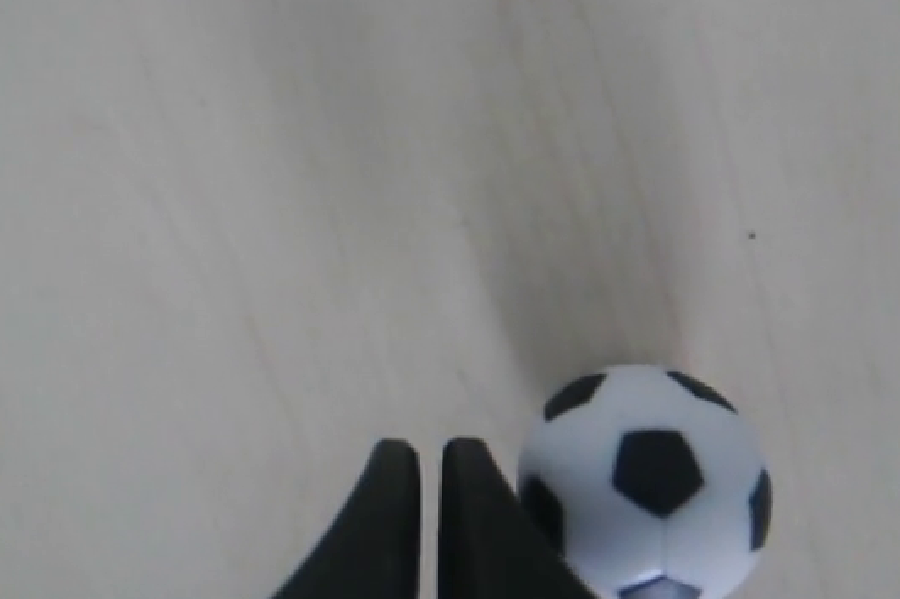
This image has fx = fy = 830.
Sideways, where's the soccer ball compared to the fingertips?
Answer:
Roughly 2.6 centimetres to the right.
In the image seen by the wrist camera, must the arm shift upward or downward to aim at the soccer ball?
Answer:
In the picture, up.
